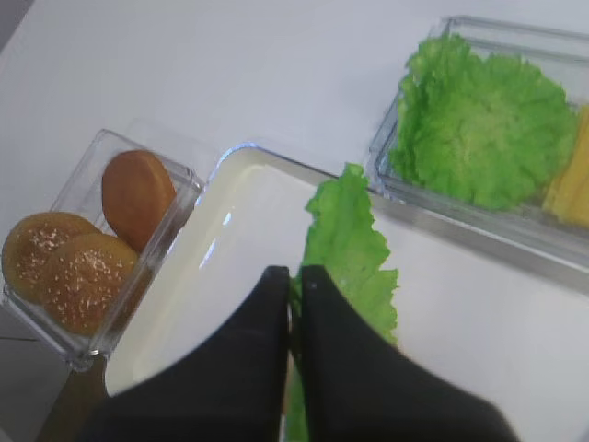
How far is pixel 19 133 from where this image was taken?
23.30 inches

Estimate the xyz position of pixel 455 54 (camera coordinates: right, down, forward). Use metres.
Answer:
(0.108, -0.104, 0.309)

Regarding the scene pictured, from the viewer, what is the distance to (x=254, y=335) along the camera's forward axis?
8.1cm

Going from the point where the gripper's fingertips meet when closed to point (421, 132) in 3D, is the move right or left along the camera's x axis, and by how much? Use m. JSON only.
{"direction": "right", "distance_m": 0.084}

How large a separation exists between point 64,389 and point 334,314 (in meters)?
1.602

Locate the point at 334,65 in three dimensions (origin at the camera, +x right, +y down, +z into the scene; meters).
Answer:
(0.036, -0.136, 0.433)

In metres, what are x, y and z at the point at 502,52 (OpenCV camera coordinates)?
(0.145, -0.109, 0.320)

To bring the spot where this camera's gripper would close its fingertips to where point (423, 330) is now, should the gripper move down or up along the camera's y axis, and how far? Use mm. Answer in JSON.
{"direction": "down", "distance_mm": 63}

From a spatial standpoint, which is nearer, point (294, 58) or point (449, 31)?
point (449, 31)

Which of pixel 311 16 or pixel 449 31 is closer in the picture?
pixel 449 31

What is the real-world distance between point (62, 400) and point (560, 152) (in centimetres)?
155.4

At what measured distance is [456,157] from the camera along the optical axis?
31.1 centimetres

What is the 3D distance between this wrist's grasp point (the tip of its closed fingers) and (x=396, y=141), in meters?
0.202

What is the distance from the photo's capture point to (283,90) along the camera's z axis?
44.7 cm

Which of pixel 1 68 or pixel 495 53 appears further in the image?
pixel 1 68

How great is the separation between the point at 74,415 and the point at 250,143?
1.315 m

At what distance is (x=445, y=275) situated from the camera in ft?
1.080

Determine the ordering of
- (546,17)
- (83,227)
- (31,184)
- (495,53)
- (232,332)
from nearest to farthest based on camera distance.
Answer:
1. (232,332)
2. (495,53)
3. (546,17)
4. (83,227)
5. (31,184)

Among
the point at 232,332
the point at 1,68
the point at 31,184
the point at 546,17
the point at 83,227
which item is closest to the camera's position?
the point at 232,332

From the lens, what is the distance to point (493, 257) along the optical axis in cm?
32.0

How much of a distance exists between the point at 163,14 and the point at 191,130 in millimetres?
183

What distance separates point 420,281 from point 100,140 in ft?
1.097

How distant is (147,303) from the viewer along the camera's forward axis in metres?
0.399

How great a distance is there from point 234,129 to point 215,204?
0.086m

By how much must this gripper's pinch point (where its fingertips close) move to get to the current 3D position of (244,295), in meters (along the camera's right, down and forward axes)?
(-0.045, 0.051, 0.266)

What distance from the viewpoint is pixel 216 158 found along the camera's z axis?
45.3 cm

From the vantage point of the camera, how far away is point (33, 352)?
1297 millimetres
